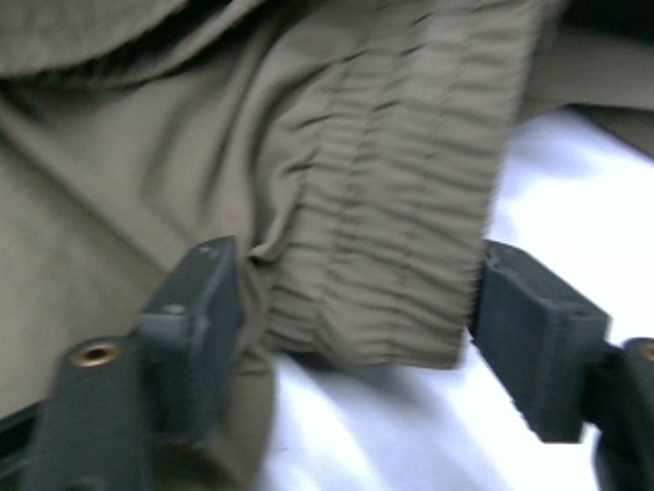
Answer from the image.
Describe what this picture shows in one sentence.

A close-up shows an olive-brown garment with a gathered elastic band lying on a white surface between the dark fingers of a gripper.

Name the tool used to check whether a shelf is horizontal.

A spirit level

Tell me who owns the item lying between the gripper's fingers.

I can't tell from the photo who owns it.

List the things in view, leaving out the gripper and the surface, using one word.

Garment

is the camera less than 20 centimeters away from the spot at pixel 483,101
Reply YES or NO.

YES.

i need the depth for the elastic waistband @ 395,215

Around 9.6 centimeters.

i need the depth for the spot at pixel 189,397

Around 6.8 centimeters.

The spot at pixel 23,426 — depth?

Around 6.1 centimeters.

